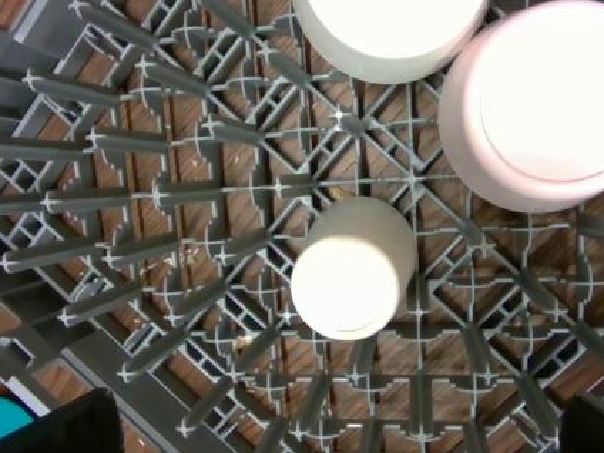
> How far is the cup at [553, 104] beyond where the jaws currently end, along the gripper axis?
About 0.16 meters.
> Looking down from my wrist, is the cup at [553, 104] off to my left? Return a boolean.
False
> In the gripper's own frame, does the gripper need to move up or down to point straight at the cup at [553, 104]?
Up.
